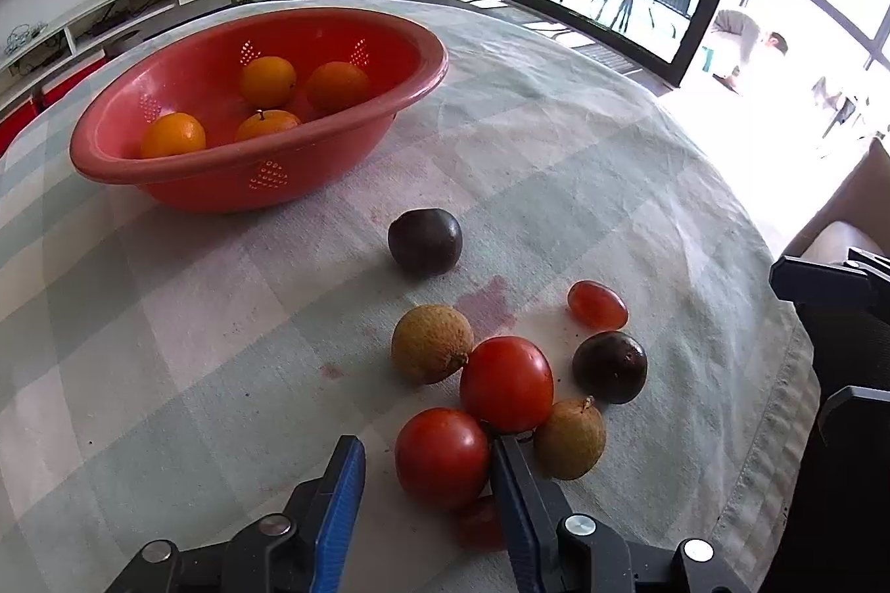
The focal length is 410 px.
Poking the bowl at (189, 174) so it moves toward the image's vertical centre line: left or right side?
left
With only the camera's flash lighting them and equally reflective surfaces, which should I tell someone will look dimmer, the reddish stain or the tomatoes?
the reddish stain
Would the bowl at (189, 174) appear on the left or right if this photo were shown unmirrored?
left
Trimming the image from the top edge downward, which of the tomatoes or the longans stays visible longer?
the tomatoes
If a waterline drawn on the image rose steadily from its bottom edge, which of the longans or the tomatoes would it reach last?
the longans
Suppose the reddish stain were placed in the tomatoes's spot. Would it appear larger in the camera image than it does now?
yes
